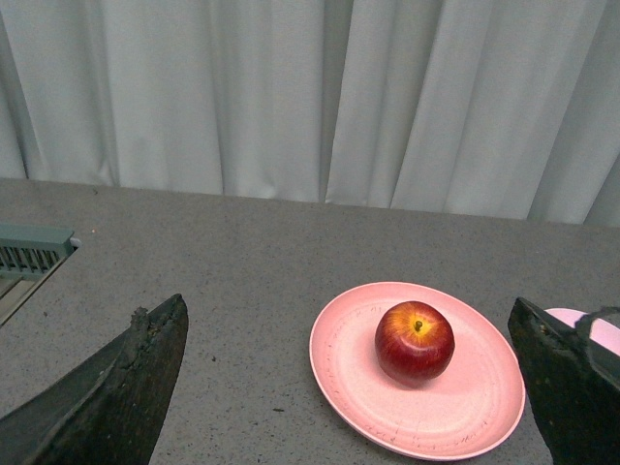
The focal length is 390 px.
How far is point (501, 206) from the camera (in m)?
0.739
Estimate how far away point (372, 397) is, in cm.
39.4
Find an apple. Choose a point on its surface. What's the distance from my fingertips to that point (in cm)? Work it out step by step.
Where the fingertips would meet: at (348, 308), depth ≈ 10.2 cm
Apple: at (414, 336), depth ≈ 37.8 cm
Ahead = object depth − fingertip depth = 37.8 − 10.2 = 27.6 cm
Right of the fingertips ≈ 9.2 cm
Down from the fingertips ≈ 7.8 cm
Straight-line distance = √(ahead² + right² + down²) = √(27.6² + 9.2² + 7.8²) = 30.1 cm
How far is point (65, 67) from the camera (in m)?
0.651
